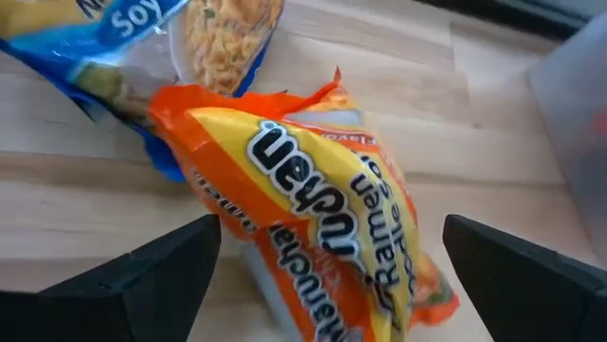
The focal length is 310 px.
> How far is the fingertip position from the yellow-and-blue packet located at (162, 47)?
A) 4.9 centimetres
B) 10.0 centimetres
C) 40.9 centimetres
D) 20.2 centimetres
B
> I need to point straight at the orange packet located at (322, 218). How much left/right, how much up/down?
left by 0.5 centimetres and up by 0.6 centimetres
> the depth at the orange packet located at (322, 218)?
A) 5.0 centimetres
B) 10.3 centimetres
C) 21.2 centimetres
D) 43.7 centimetres
B
